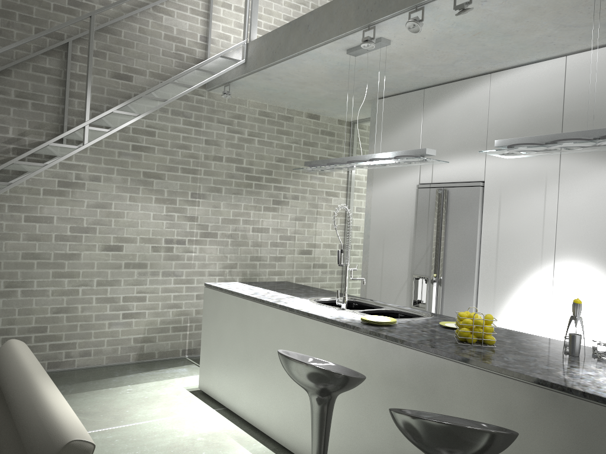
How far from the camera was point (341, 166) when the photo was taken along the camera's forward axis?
13.7 ft

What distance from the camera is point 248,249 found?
627 cm

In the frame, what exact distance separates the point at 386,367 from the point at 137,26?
173 inches

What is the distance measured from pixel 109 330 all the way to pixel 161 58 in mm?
2897

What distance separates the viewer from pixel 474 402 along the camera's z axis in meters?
2.39

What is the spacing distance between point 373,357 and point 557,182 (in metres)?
2.23

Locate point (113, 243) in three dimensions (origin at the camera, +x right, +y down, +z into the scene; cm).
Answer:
(-193, 17, 535)

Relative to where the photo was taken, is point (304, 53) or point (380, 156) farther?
point (304, 53)

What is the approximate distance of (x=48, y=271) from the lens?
5.01m

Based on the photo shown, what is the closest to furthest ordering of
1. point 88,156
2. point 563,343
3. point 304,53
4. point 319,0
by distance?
point 563,343 < point 304,53 < point 88,156 < point 319,0

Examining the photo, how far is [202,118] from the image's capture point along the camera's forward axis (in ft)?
19.2

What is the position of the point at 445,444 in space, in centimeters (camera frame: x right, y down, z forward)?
(47, 72, 175)

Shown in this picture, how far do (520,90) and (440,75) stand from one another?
0.76 m

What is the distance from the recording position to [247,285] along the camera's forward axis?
476cm

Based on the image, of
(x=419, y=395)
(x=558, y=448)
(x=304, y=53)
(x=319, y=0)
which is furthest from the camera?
(x=319, y=0)

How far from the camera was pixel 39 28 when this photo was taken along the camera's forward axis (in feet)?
16.0

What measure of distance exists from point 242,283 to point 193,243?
4.06 feet

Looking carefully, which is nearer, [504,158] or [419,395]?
[419,395]

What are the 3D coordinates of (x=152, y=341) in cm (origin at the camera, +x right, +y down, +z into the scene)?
(-161, 123, 562)

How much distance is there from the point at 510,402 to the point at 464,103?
325cm

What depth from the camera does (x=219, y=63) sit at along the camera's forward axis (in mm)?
5216

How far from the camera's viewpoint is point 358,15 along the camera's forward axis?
12.4 feet
